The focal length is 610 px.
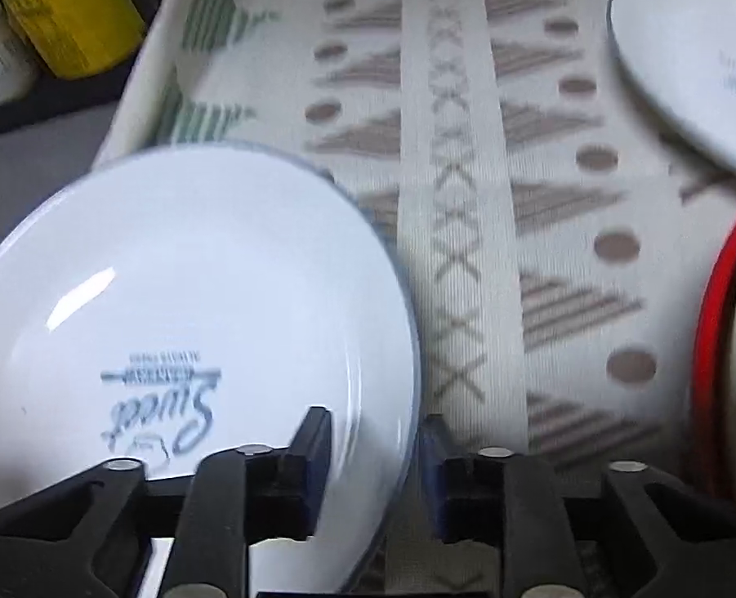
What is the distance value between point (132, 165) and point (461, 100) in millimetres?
148

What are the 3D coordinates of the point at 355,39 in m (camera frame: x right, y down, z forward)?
(-0.007, -0.137, 0.302)

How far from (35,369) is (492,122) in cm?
21.4

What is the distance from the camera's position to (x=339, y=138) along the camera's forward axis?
0.270 m

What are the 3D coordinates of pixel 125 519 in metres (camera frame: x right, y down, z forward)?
(-0.034, 0.031, 0.076)

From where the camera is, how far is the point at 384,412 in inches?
5.99

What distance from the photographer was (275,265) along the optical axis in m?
0.194

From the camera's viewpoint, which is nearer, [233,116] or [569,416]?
[569,416]

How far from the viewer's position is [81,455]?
18.9 centimetres

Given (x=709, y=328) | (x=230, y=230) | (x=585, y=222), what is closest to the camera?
(x=709, y=328)

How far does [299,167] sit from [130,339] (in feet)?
0.281

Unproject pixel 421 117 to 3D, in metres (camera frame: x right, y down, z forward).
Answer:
(0.024, -0.082, 0.265)

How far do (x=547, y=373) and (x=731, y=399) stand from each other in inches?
3.90

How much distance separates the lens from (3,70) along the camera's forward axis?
0.329 metres

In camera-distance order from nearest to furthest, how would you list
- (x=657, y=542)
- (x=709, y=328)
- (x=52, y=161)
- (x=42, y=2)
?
(x=657, y=542) < (x=709, y=328) < (x=42, y=2) < (x=52, y=161)

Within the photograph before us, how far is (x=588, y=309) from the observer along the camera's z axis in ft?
0.678

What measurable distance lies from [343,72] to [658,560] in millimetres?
275

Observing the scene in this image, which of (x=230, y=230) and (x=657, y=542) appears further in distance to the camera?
(x=230, y=230)

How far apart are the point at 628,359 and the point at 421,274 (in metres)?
0.082

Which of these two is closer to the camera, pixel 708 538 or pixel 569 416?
pixel 708 538

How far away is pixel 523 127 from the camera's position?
251 mm

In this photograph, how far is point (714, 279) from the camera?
12.5 centimetres

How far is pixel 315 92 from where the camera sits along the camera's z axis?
28.8 centimetres
